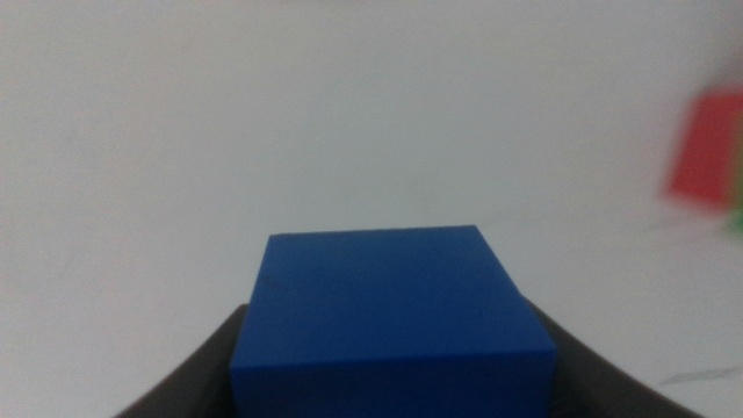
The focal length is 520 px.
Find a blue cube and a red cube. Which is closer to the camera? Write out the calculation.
Blue cube: at (389, 314), depth ~ 11.6 cm
Red cube: at (706, 146), depth ~ 26.2 cm
Comparison: 11.6 < 26.2
Answer: blue cube
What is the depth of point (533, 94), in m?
0.262
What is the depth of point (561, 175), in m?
0.269
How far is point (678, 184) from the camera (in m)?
0.266
